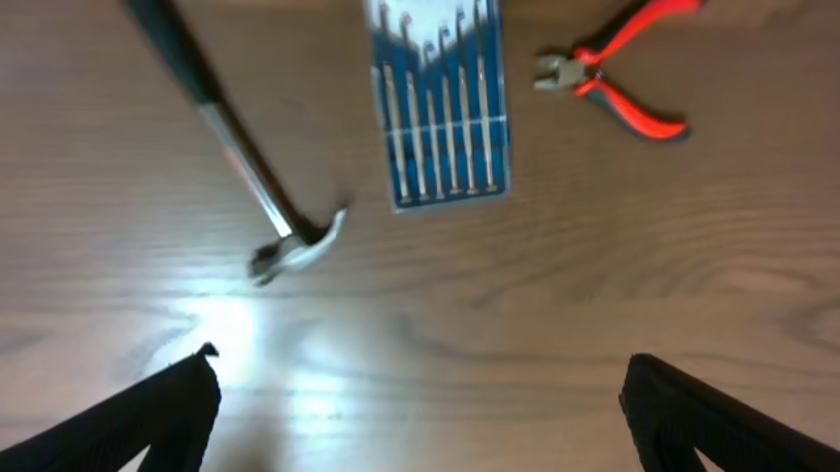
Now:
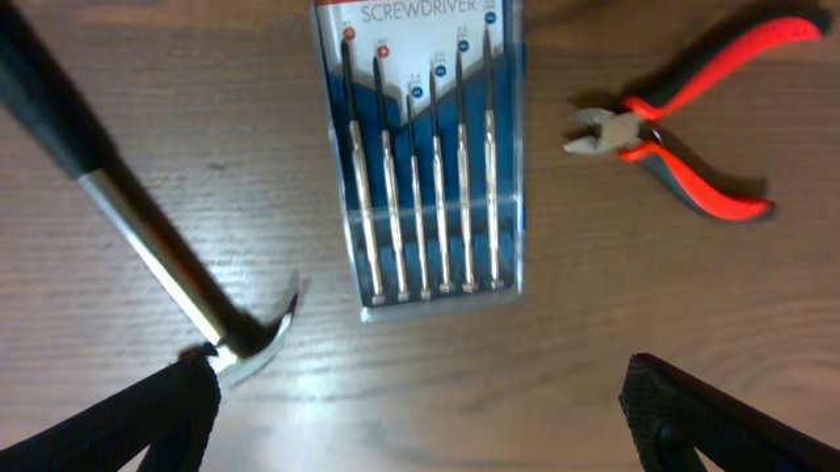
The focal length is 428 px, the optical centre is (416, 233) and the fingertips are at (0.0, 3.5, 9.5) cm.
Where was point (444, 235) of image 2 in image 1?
[452, 150]
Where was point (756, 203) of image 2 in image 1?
[675, 124]
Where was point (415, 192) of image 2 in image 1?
[430, 117]
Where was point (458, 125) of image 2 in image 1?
[459, 68]
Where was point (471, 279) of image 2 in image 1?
[473, 186]
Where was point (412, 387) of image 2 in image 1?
[432, 282]
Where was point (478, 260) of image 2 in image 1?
[477, 170]
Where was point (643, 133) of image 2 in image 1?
[589, 72]
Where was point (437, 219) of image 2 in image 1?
[447, 137]
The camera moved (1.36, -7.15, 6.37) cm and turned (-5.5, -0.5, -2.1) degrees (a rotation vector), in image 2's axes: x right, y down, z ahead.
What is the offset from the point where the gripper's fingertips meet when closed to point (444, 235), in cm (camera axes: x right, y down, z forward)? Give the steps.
Same point in image 1: (452, 150)
Lens distortion: small
Corrected for the turn = (452, 150) rotated by (5.5, 0.5, 2.1) degrees = (461, 108)
Parallax in y = 108 - 235 = -127 px
Pixels from centre = 108 - 233 = -125 px
Depth = (focal length × move down - pixels from centre × move ahead) / parallax = (428 × (-7.15) - (-125) × 6.37) / (-127) = (-3060.2 - (-796.25)) / (-127) = -2263.95 / (-127) = 17.8 cm
Right of the camera = (x - centre x) × depth / focal length = (444 - 416) × 17.8 / 428 = 1.2 cm
Down from the camera = (y - centre y) × depth / focal length = (235 - 233) × 17.8 / 428 = 0.1 cm
Offset = (right, down, depth) - fingertips = (1.2, 0.1, 17.8) - (0.0, 3.5, 9.5) = (1.2, -3.4, 8.3) cm
If I closed now, would that point be between the fingertips? no
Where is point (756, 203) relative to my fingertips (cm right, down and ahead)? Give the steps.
Same point in image 1: (675, 124)
Lens distortion: small
Corrected for the turn = (675, 124) rotated by (5.5, 0.5, 2.1) degrees = (692, 88)
Parallax in y = 88 - 203 = -115 px
Pixels from centre = 88 - 233 = -145 px
Depth = (focal length × move down - pixels from centre × move ahead) / parallax = (428 × (-7.15) - (-145) × 6.37) / (-115) = (-3060.2 - (-923.65)) / (-115) = -2136.55 / (-115) = 18.6 cm
Right of the camera ≈ 15.0 cm
Down from the camera ≈ -1.3 cm
Offset = (right, down, depth) - fingertips = (15.0, -1.3, 18.6) - (0.0, 3.5, 9.5) = (15.0, -4.8, 9.1) cm
If I closed now, would that point be between the fingertips? no
